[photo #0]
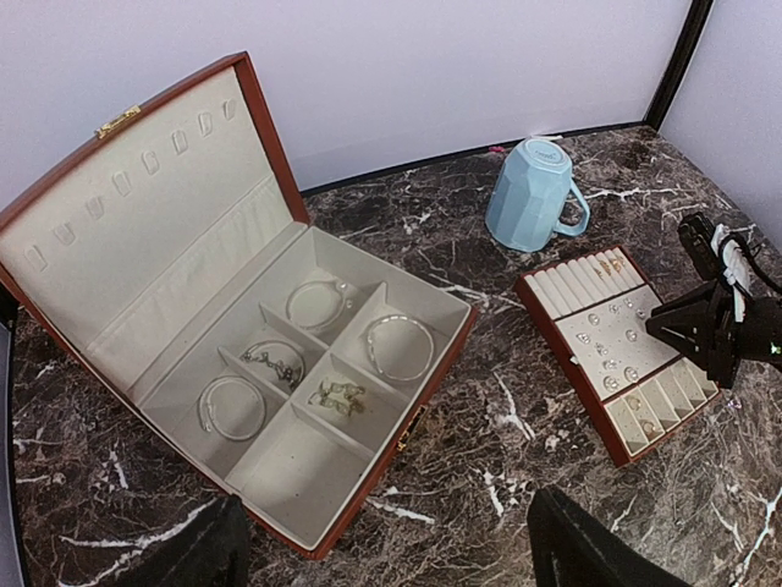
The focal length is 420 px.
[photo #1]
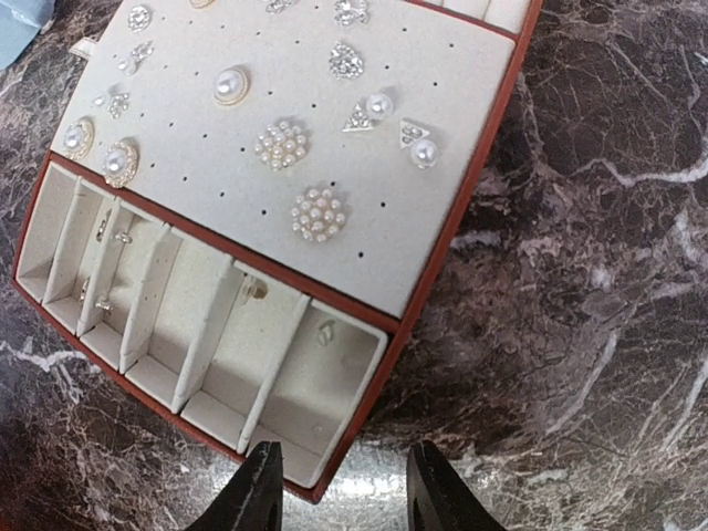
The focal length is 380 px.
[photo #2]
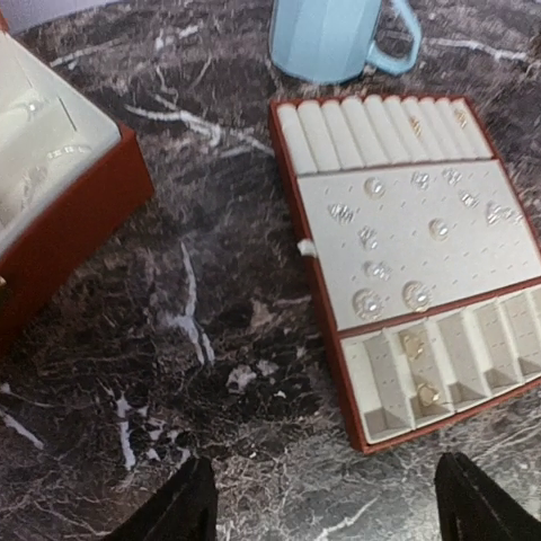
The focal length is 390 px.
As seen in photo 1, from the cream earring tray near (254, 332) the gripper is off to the right.
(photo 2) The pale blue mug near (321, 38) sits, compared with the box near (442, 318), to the left in the photo.
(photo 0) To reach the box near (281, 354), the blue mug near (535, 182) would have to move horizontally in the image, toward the left.
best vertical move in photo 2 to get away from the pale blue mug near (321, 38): down
